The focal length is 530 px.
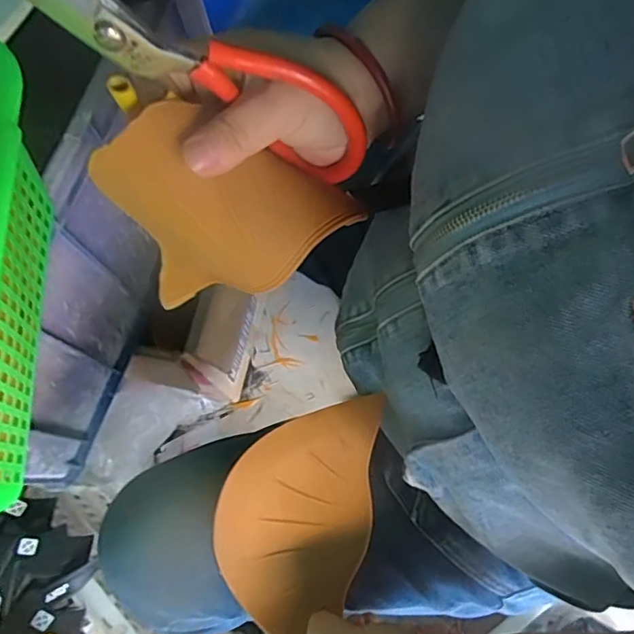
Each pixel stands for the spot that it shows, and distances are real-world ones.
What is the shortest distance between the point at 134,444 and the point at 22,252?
1.467 ft

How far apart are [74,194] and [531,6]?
374 mm

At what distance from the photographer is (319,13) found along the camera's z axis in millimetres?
1077

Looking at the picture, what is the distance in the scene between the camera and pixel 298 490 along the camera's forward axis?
35.3 centimetres

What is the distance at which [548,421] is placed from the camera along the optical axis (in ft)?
0.564

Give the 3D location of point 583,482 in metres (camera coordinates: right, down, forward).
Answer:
(0.088, 0.055, 0.161)

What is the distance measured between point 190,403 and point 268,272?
0.567 m

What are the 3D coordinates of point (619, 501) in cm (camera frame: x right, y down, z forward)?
(9.4, 5.8, 15.0)

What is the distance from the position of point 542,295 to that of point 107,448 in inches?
27.26

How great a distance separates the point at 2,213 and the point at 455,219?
219mm

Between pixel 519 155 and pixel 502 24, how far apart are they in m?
0.053

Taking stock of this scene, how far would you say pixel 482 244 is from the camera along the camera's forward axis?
0.203 meters

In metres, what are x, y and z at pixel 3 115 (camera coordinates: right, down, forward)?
(-0.156, -0.100, 0.297)

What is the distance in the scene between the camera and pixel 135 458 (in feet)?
2.443

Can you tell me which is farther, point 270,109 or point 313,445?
point 313,445

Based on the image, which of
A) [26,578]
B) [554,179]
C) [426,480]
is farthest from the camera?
[26,578]

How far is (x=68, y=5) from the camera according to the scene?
0.235m

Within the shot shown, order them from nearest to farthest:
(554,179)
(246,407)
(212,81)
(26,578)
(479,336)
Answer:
1. (554,179)
2. (479,336)
3. (212,81)
4. (26,578)
5. (246,407)

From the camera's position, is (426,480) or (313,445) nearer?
(426,480)

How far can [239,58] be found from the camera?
0.807 ft

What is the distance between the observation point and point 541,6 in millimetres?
191

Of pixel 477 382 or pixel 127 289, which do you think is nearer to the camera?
pixel 477 382

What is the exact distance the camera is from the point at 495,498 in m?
0.269
